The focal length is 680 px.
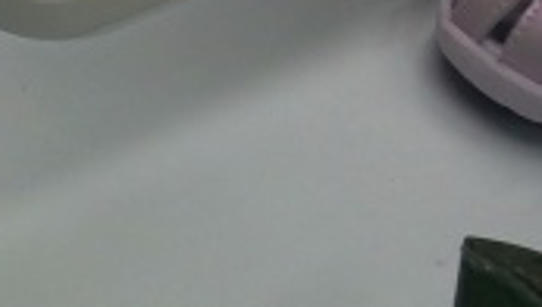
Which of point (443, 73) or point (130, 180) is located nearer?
point (130, 180)

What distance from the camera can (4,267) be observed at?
0.135m

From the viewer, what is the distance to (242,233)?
0.157 meters

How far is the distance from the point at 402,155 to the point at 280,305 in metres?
0.063

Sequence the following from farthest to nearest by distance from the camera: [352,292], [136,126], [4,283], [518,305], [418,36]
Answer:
[418,36] > [136,126] > [352,292] > [4,283] > [518,305]

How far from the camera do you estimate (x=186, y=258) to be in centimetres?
14.8

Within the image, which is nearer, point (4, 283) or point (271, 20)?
point (4, 283)

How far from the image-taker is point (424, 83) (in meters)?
0.215

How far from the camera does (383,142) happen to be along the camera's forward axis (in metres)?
0.191

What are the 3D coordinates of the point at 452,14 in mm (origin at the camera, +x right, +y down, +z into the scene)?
(49, -38, 204)

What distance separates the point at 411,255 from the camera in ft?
0.541

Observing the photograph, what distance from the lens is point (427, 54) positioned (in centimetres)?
22.6

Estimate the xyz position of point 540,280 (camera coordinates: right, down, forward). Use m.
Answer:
(0.031, 0.015, 0.085)

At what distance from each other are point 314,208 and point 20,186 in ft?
0.231

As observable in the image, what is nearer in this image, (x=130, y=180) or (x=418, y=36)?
(x=130, y=180)

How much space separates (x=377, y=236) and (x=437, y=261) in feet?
0.048

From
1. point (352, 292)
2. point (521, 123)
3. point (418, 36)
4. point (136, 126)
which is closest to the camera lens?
point (352, 292)

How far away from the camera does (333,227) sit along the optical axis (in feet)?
0.541

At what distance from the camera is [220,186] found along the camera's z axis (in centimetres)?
16.6

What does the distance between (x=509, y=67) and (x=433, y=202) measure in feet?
0.137

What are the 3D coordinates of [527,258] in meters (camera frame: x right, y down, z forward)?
(0.032, 0.014, 0.091)

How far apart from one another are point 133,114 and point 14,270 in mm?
57

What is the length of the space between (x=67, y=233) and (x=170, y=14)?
91mm
